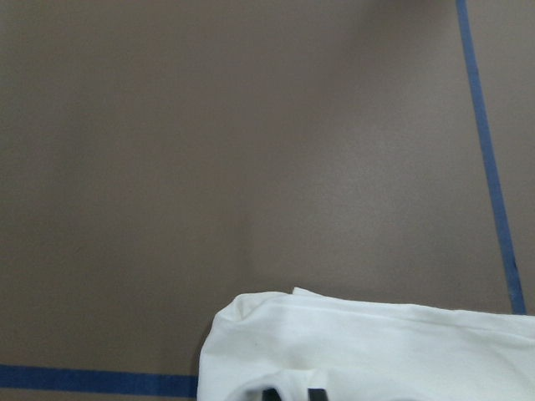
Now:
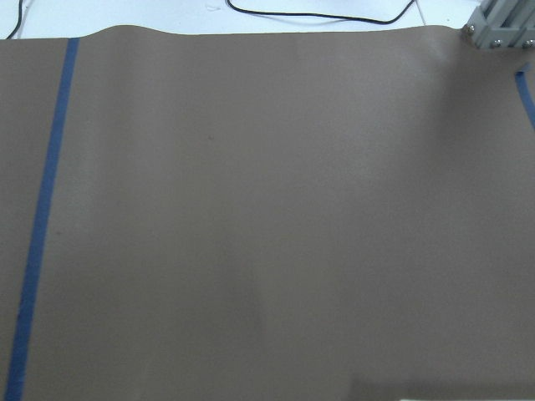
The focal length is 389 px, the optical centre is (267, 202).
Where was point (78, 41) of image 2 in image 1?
out of view
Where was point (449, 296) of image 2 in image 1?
[330, 152]
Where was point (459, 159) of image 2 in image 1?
[377, 41]
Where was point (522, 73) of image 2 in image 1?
out of view
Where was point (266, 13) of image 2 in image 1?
out of view
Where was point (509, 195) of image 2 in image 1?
[416, 81]
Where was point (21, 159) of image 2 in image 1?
out of view
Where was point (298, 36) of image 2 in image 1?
out of view
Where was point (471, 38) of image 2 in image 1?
out of view
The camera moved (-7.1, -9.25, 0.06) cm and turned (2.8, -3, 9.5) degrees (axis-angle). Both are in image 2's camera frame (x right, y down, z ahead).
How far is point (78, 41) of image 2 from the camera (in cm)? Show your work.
Same point in image 1: out of view, so can't triangulate
Estimated depth ~ 35.3 cm
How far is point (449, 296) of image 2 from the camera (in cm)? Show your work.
Same point in image 1: (330, 152)
Lens distortion: small
With the camera's turn undone = (330, 152) rotated by (-2.8, 3, -9.5) degrees = (343, 159)
Shift in y = 159 - 296 = -137 px
Pixels from centre = 159 - 202 = -43 px
Depth = (focal length * move down - pixels from centre * move ahead) / shift = (389 * (-9.25) - (-43) * 0.06) / (-137) = (-3598.25 - (-2.58)) / (-137) = -3595.67 / (-137) = 26.2 cm
